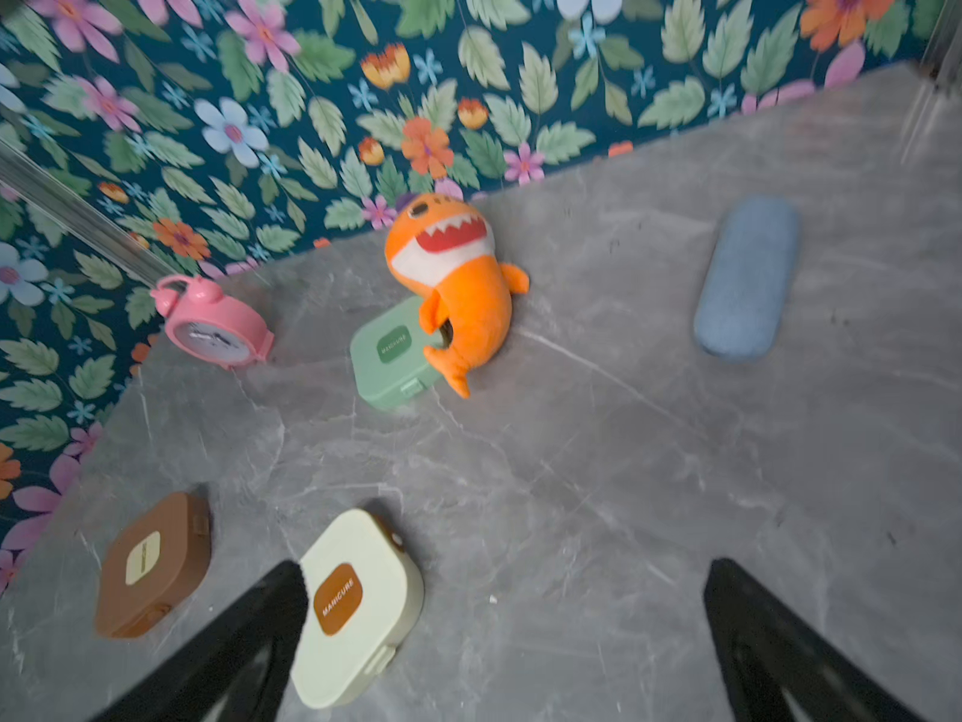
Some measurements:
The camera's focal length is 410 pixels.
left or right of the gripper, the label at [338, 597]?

left

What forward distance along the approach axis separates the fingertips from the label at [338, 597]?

14.6 cm

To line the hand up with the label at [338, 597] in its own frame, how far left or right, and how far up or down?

12.0 cm to the left, 21.9 cm down

